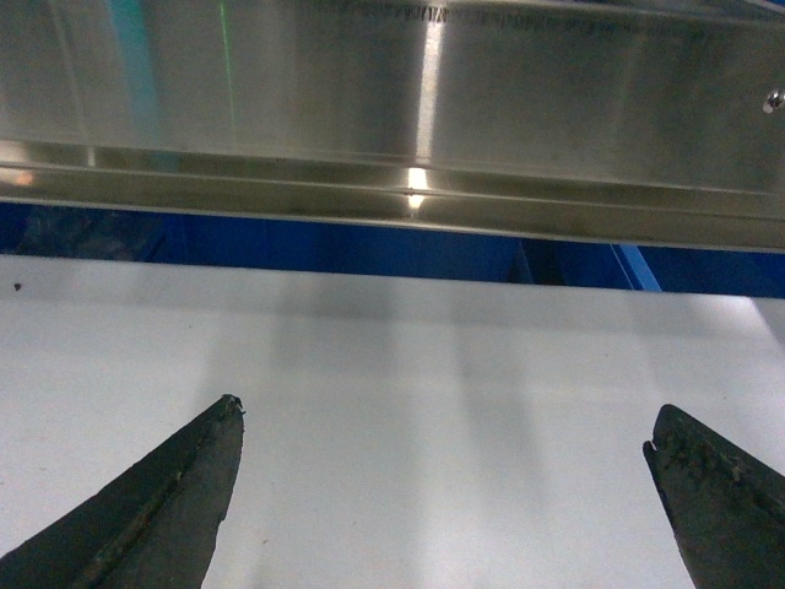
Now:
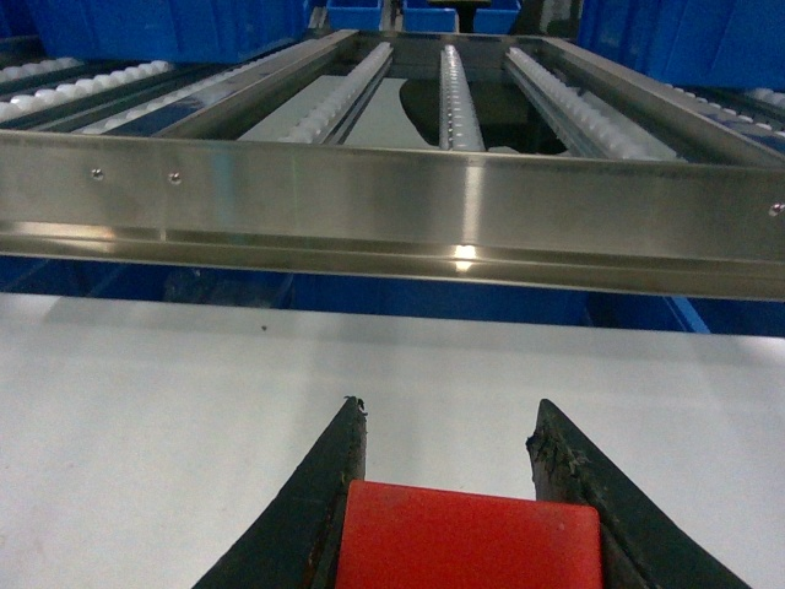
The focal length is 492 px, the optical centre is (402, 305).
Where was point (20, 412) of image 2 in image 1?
out of view
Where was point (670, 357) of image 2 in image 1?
[603, 327]
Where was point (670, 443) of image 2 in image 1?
[591, 454]
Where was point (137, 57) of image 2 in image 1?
out of view
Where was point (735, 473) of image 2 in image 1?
hidden
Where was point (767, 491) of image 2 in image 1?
hidden
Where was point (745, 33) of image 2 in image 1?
out of view
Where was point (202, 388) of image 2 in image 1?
out of view
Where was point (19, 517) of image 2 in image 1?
out of view
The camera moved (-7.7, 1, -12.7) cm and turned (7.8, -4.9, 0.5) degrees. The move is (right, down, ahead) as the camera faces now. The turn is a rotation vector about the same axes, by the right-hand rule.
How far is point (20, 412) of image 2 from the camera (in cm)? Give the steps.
In image 1: out of view, so can't triangulate
Depth ≈ 37.7 cm
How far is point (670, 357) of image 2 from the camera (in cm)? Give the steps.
In image 1: (603, 327)
Lens distortion: small
With the camera's turn undone = (603, 327) rotated by (-7.8, 4.9, -0.5) degrees = (658, 395)
Disparity in y = 395 - 357 = 38 px
Pixels from centre = 395 - 305 = 90 px
Depth = (focal length * move down - pixels from centre * move ahead) / disparity = (492 * 1 - 90 * (-12.7)) / 38 = (492 - (-1143)) / 38 = 1635 / 38 = 43.0 cm
